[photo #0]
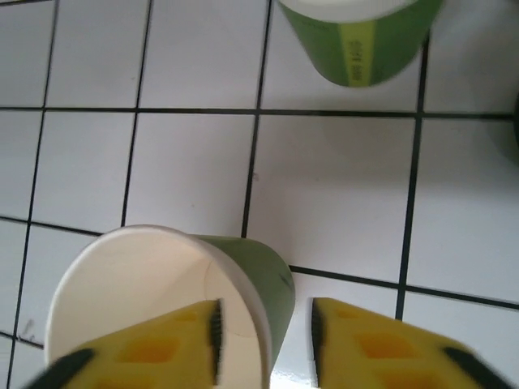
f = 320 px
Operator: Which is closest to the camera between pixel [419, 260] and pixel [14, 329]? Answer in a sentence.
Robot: Of pixel [419, 260] and pixel [14, 329], the shallower in depth is pixel [419, 260].
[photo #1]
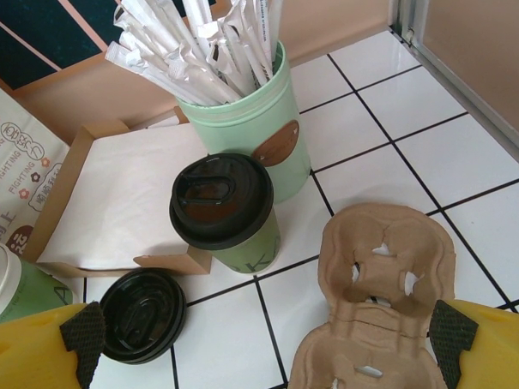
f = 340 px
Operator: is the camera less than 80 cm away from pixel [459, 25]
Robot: yes
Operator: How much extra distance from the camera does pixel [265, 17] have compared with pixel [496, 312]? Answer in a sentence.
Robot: Taking pixel [496, 312] as the reference, pixel [265, 17] is farther away by 16.5 cm.
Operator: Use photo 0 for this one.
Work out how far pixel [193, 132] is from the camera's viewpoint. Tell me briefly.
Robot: Pixel [193, 132] lies at roughly 23.1 cm from the camera.
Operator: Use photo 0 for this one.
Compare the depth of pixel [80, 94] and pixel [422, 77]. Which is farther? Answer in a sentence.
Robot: Given pixel [80, 94] and pixel [422, 77], the farther one from the lens is pixel [80, 94].
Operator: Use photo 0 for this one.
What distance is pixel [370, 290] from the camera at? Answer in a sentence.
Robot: The estimated depth of pixel [370, 290] from the camera is 18.8 cm.
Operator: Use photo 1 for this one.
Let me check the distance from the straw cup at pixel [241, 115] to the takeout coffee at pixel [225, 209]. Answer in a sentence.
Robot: The straw cup at pixel [241, 115] and the takeout coffee at pixel [225, 209] sit about 7.9 cm from each other.
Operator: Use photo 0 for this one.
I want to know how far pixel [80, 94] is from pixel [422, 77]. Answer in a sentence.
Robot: The direct distance between pixel [80, 94] and pixel [422, 77] works out to 25.9 cm.
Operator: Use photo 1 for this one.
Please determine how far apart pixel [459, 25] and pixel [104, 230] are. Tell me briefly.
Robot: The Euclidean distance from pixel [459, 25] to pixel [104, 230] measures 50.9 cm.
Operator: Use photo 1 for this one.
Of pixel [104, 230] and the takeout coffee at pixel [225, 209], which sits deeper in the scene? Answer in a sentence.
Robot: Comparing how far pixel [104, 230] and the takeout coffee at pixel [225, 209] are from the camera, the farther is pixel [104, 230].
